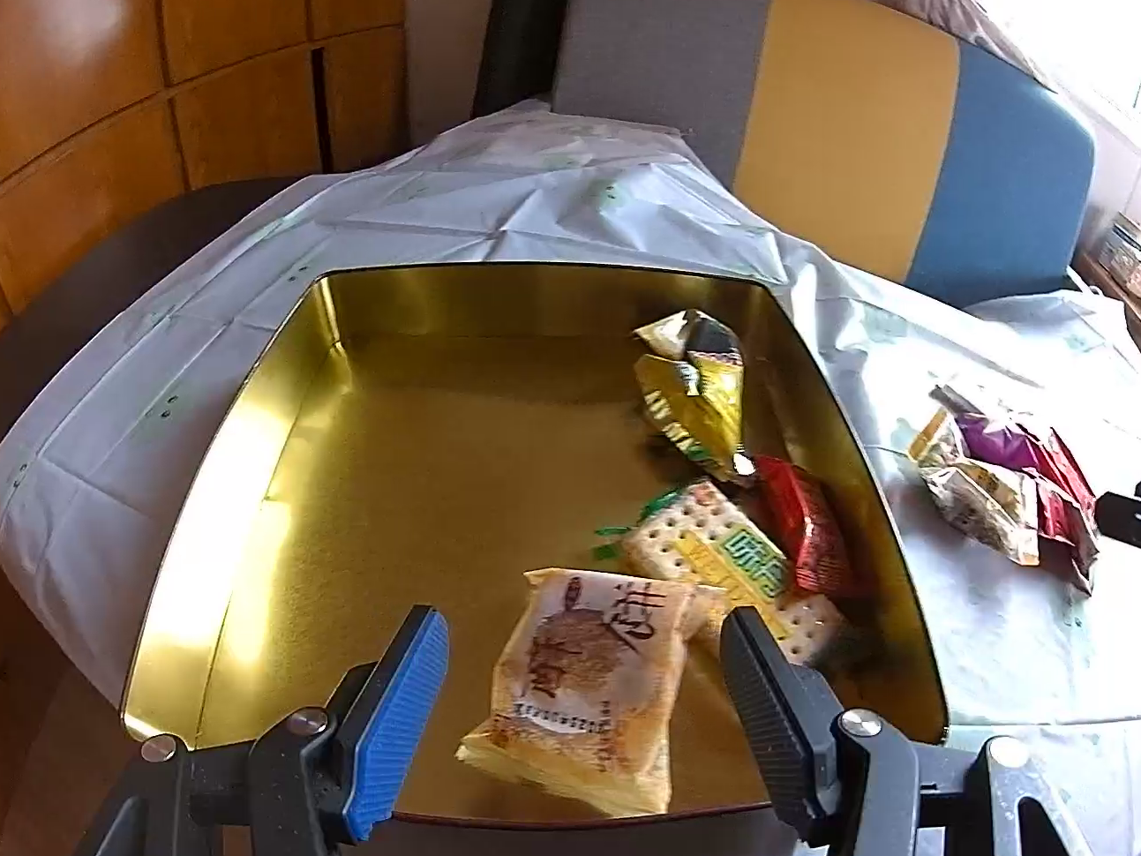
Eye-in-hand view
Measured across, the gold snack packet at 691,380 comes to five centimetres.
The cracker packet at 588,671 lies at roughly seventeen centimetres from the camera.
